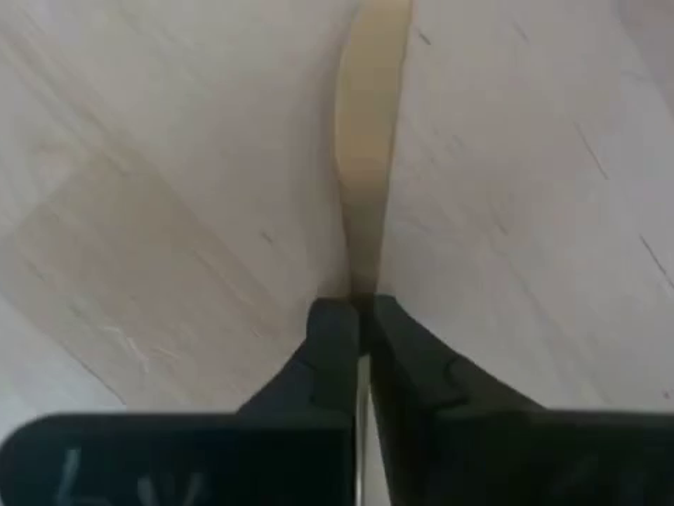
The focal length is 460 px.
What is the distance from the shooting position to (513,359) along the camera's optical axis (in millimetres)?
109

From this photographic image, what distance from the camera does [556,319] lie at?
0.11 m

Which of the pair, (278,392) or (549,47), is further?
(549,47)

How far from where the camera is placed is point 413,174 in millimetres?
93

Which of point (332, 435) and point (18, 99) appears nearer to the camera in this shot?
point (332, 435)

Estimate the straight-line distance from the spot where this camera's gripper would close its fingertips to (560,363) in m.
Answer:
0.05

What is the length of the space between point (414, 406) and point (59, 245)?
0.239 ft

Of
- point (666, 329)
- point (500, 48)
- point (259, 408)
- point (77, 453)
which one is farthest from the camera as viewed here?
point (666, 329)

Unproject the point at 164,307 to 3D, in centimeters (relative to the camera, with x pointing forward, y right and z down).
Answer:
(9.3, -3.6, 1.1)

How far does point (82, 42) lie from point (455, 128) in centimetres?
7.1

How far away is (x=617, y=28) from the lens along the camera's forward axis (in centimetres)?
8.9

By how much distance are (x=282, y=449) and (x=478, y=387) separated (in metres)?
0.04

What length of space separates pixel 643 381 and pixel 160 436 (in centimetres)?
12.2

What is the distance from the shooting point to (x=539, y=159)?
9.5cm

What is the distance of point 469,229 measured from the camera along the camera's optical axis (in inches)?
3.86

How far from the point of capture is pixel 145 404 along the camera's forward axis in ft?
0.33

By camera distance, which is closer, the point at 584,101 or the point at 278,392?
the point at 278,392

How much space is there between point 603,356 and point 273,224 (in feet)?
0.28

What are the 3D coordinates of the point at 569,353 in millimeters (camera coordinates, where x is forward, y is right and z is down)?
(111, 54, 24)

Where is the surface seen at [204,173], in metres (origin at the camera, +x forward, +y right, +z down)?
(0.086, -0.026, -0.015)

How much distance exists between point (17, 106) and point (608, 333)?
0.13 meters

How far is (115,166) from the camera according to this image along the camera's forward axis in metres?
0.08

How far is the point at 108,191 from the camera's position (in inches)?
3.33

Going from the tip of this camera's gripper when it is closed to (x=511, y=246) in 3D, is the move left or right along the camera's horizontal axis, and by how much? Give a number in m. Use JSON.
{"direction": "right", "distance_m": 0.035}

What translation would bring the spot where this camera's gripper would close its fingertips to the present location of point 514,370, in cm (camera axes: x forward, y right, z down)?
(0.1, 4.0, 0.9)

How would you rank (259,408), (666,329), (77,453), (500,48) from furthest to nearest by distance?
(666,329), (500,48), (259,408), (77,453)
